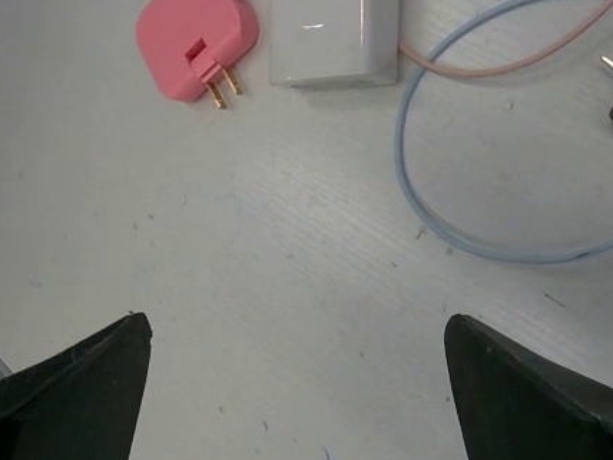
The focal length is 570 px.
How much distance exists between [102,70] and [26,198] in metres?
0.118

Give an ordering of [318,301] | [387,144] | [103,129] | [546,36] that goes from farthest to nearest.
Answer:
[103,129] > [318,301] > [387,144] > [546,36]

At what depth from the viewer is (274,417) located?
305mm

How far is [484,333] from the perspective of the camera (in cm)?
12.4

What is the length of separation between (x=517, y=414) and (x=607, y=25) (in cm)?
17.6

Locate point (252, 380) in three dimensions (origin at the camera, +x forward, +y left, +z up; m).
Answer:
(0.311, 0.030, -0.084)

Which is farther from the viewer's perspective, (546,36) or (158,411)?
(158,411)

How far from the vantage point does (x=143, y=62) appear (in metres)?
0.337

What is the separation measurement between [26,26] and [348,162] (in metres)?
0.267

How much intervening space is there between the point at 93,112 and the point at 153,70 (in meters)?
0.073

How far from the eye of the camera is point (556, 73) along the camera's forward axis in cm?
22.4

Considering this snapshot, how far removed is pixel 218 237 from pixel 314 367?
0.090 metres

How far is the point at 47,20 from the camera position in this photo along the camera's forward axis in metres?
0.379

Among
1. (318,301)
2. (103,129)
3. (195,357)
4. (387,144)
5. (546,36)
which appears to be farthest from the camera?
(103,129)

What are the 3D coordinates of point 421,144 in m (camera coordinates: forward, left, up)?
(0.254, -0.051, 0.038)

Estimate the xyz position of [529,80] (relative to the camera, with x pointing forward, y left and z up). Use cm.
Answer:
(23.0, -9.0, 6.0)

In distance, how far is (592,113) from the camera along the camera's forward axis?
21.9 cm

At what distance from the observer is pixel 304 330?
11.48 inches

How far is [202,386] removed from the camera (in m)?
0.331

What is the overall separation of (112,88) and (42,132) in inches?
3.01

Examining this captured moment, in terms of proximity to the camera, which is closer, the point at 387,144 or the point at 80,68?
the point at 387,144

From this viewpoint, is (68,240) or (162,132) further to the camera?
(68,240)

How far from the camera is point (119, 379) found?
12.3 cm
